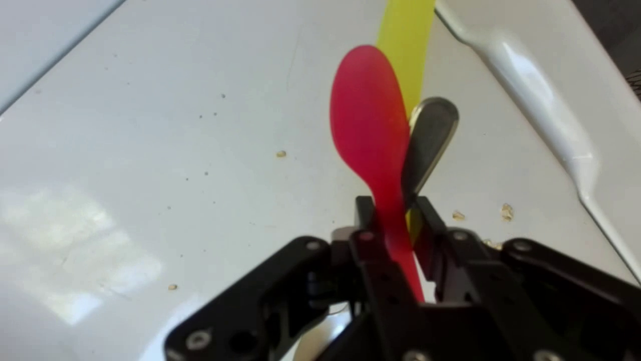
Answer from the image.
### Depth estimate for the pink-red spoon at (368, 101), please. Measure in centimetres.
It's 17.3 cm away.

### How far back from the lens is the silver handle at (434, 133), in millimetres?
Depth: 173 mm.

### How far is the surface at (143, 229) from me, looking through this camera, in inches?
Around 10.2 in.

